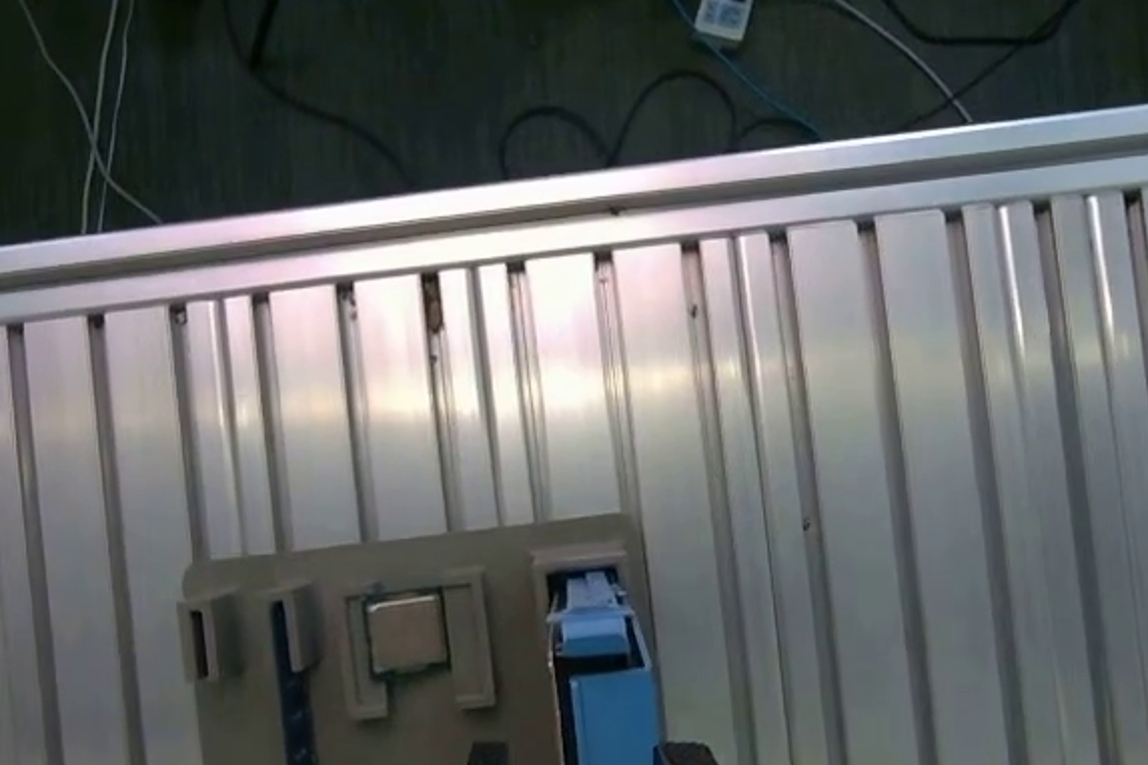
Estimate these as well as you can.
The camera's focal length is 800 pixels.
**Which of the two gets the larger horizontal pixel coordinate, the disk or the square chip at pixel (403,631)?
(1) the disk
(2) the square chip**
1

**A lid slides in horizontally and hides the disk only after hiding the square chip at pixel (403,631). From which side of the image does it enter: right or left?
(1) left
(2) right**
1

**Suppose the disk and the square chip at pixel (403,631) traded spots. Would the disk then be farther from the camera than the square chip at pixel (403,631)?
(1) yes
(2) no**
1

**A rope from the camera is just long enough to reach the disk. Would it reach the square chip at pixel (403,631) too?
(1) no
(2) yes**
1

